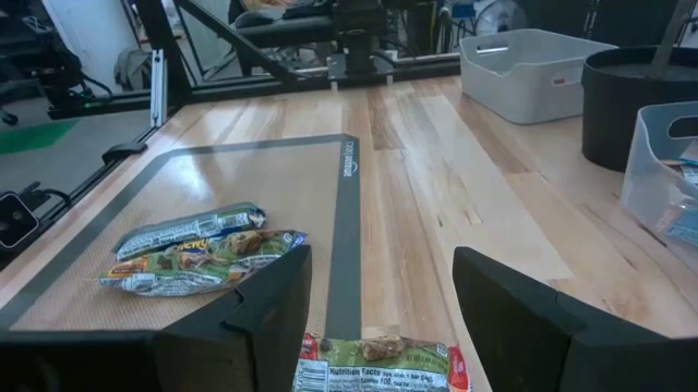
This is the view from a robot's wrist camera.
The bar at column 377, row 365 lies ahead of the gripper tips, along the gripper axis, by 5.8 cm.
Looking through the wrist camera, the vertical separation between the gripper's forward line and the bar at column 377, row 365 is 10.4 cm down.
